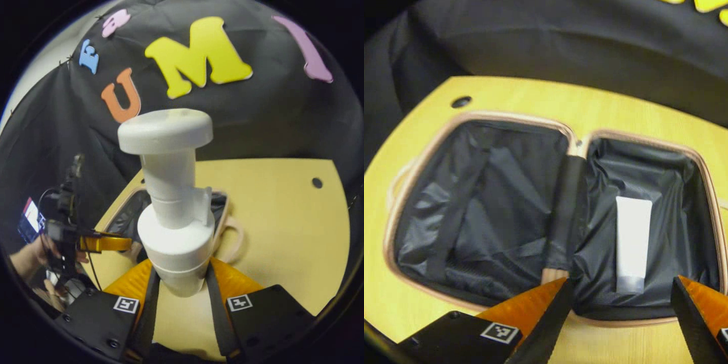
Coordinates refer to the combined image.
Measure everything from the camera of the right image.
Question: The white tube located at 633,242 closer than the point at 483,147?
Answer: yes

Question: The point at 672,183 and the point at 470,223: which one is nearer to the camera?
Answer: the point at 470,223

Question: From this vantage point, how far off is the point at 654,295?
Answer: 201 mm

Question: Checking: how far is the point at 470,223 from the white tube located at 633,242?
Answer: 207 mm

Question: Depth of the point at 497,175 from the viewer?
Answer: 270 mm

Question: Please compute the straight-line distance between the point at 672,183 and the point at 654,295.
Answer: 207 mm

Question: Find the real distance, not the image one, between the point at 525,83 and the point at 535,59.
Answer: 73 mm

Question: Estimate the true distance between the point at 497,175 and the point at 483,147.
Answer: 58 mm

